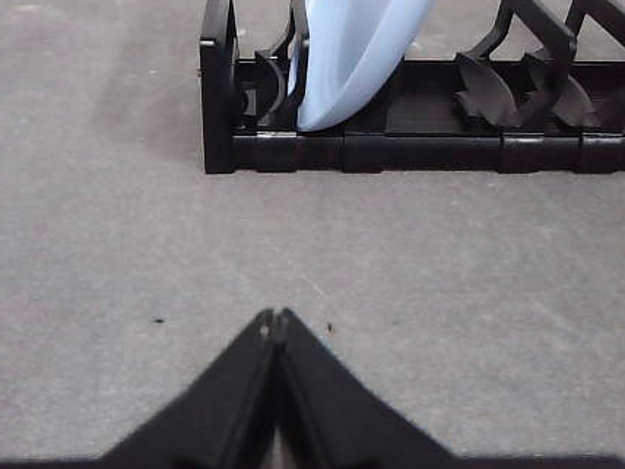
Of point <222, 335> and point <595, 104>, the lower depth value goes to point <222, 335>.
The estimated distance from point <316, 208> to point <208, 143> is 0.070 metres.
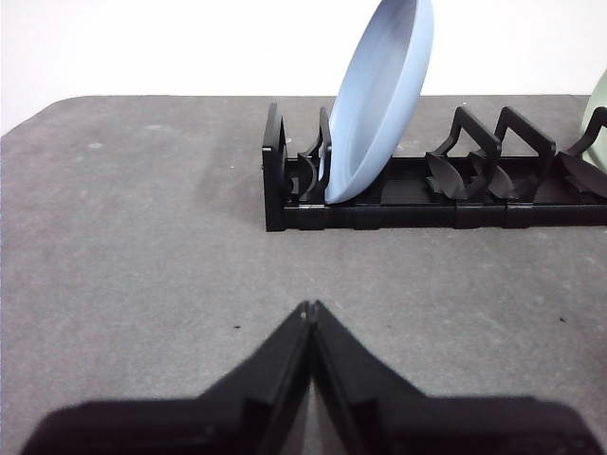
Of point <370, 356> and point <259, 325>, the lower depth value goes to point <370, 356>.
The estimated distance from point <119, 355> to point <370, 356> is 0.224 metres.
